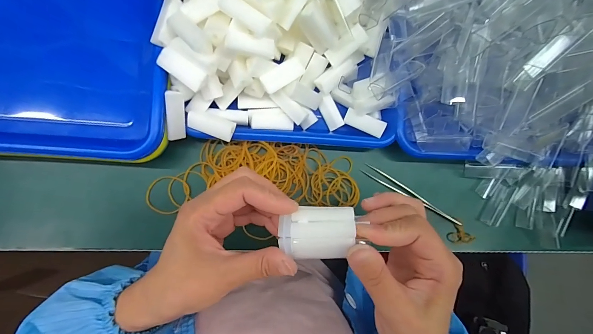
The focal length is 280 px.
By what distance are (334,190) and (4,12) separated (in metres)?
0.401

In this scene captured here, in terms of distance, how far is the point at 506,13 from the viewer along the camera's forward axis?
0.249m

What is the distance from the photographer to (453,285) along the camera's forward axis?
0.197 m

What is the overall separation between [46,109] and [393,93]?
35.1cm

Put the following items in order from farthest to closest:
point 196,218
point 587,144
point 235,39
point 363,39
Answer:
point 587,144
point 363,39
point 235,39
point 196,218

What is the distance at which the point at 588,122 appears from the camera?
1.022 ft

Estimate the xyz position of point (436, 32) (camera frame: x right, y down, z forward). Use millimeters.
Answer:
(139, -134, 279)

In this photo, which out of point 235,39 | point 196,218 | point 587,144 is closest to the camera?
point 196,218

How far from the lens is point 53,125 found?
10.71 inches

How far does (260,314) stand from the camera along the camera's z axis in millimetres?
258

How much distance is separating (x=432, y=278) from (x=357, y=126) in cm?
17.4

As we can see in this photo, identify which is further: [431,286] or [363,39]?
[363,39]

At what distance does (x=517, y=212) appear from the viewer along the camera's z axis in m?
0.349

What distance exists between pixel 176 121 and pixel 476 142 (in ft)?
1.044

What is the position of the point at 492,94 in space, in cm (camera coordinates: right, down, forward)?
(19.3, -7.1, 27.7)

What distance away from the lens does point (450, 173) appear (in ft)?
1.157

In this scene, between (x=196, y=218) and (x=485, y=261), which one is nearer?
(x=196, y=218)

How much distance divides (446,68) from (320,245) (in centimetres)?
21.9

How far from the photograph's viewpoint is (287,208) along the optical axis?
198mm

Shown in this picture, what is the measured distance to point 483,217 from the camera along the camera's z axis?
35.1 cm

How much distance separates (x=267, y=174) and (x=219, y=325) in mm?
149

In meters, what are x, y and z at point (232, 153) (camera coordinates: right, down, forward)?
(-0.071, -0.015, 0.313)

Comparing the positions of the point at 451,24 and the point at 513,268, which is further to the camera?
the point at 513,268
